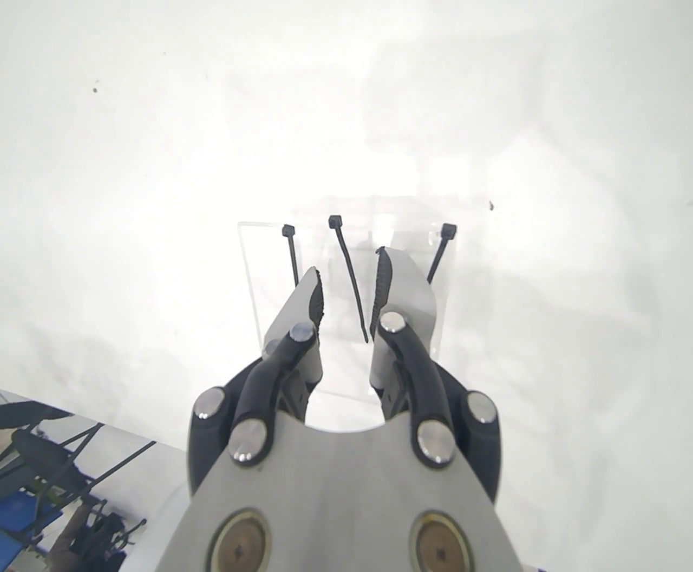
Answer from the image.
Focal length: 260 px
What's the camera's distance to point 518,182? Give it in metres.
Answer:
0.110
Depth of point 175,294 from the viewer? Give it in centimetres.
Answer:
20.0
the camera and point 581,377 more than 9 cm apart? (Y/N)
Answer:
Y
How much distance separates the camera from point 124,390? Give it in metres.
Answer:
0.285
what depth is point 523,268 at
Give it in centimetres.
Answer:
12.4
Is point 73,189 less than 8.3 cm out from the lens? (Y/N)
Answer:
N
